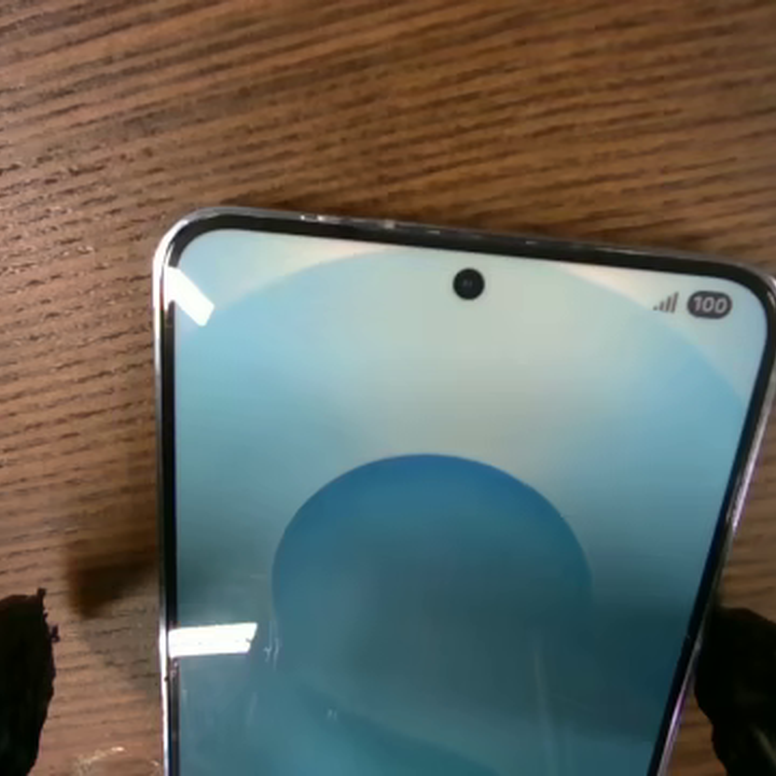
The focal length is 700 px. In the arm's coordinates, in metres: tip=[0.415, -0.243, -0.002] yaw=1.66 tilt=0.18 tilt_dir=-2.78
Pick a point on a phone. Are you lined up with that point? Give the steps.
Phone: pixel (462, 402)
Where the gripper would land: (382, 630)
Offset right in the image ≈ 0.009 m
Offset up in the image ≈ 0.033 m
Image right, in the arm's axes = (cos(yaw), sin(yaw)) = (cos(1.66), sin(1.66)) = (-0.089, 0.996)
Image up, in the arm's axes = (-sin(yaw), cos(yaw)) = (-0.996, -0.089)
Move = offset right × image right + offset up × image up = 0.009 × (-0.089, 0.996) + 0.033 × (-0.996, -0.089) = (-0.034, 0.006) m
Target = tip + move = (0.415, -0.243) + (-0.034, 0.006) = (0.381, -0.237) m
Distance to move = √((-0.034)² + 0.006²) = 0.035 m
Lined up (within 0.02 m)? 0.035 ≥ 0.02, so no
